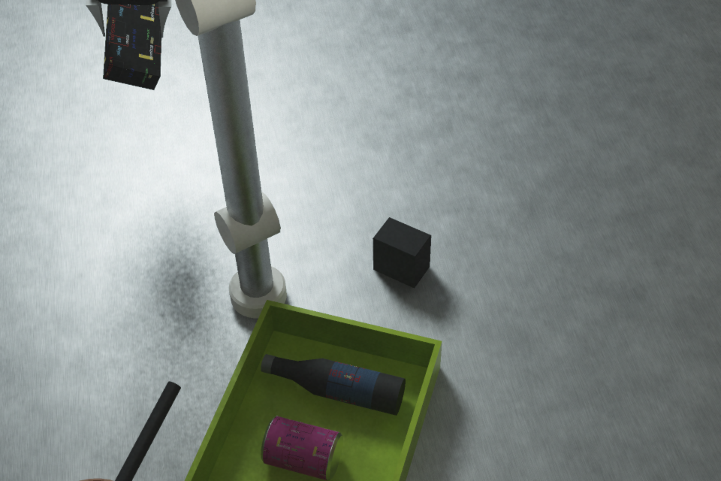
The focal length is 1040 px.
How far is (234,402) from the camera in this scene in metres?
1.646

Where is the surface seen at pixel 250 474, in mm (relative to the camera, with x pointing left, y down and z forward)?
(169, 360, 1602)

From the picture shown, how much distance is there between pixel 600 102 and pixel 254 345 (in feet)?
3.031

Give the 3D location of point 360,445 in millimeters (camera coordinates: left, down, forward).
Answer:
(1, 321, 1631)

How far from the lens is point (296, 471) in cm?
157.3

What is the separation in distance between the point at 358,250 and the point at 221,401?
42.6 centimetres

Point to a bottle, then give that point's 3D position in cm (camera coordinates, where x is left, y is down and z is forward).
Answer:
[341,382], at (3.0, 22.3, 164.2)

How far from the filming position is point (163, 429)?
1.661 meters

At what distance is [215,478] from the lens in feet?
5.247

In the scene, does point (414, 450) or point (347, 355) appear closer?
point (414, 450)

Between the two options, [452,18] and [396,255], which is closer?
[396,255]

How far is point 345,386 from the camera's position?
1.640 meters

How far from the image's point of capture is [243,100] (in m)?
1.456

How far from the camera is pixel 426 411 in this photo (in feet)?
5.486

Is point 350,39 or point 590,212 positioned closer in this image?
point 590,212

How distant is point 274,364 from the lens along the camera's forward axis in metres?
1.682

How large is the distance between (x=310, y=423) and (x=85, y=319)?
451 millimetres

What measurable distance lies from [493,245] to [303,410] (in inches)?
18.97
